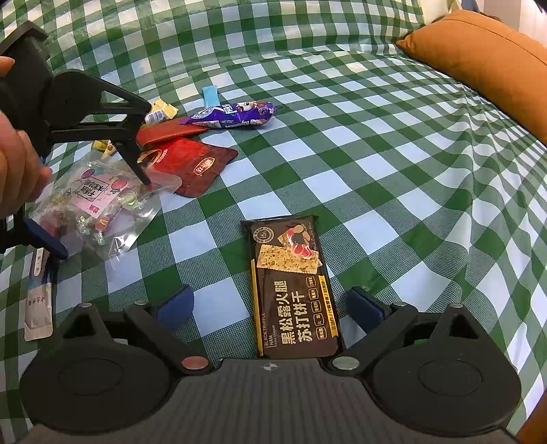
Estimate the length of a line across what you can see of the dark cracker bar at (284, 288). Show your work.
Real size ≈ 4.7 cm
Endpoints: (252, 293), (328, 283)
Size in the image = √((328 - 252)² + (293 - 283)²) = 77 px
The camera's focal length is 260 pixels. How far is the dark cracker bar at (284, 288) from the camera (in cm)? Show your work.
Distance = focal length × real size / size in the image = 260 × 4.7 / 77 = 15.9 cm
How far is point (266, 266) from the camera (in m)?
0.161
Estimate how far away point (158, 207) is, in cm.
20.7
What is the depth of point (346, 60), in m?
0.410
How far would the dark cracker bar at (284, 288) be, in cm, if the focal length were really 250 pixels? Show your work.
Distance = focal length × real size / size in the image = 250 × 4.7 / 77 = 15.3 cm
